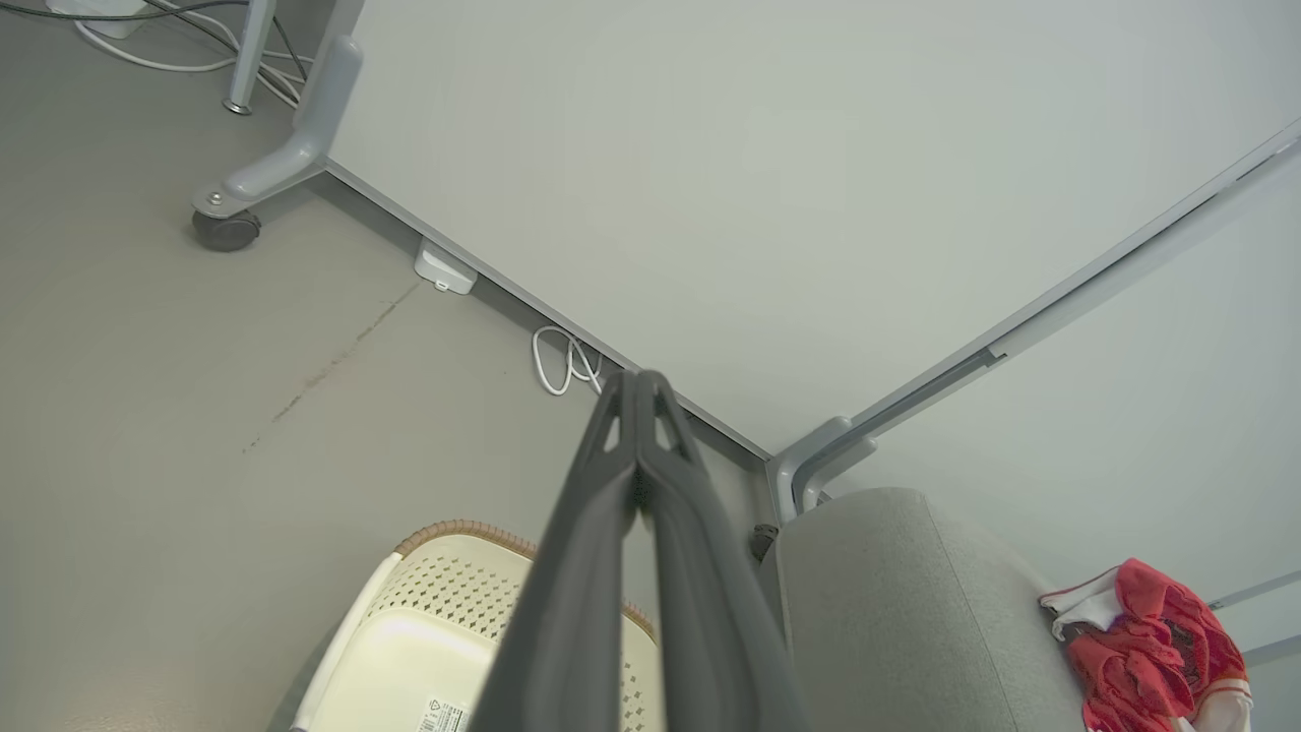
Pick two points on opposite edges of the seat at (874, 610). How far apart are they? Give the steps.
Actual span ≈ 30.6 cm
Endpoints: (781, 610), (1047, 610)
Apparent span = 1047 - 781 = 266 px
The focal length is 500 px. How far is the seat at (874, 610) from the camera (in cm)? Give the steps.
Distance = focal length · actual span / apparent span = 500 · 30.6 / 266 = 57.5 cm
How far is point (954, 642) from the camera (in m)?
0.485
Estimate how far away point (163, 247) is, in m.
0.542
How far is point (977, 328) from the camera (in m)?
0.779
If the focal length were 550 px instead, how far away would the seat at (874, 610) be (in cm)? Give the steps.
Distance = focal length · actual span / apparent span = 550 · 30.6 / 266 = 63.3 cm
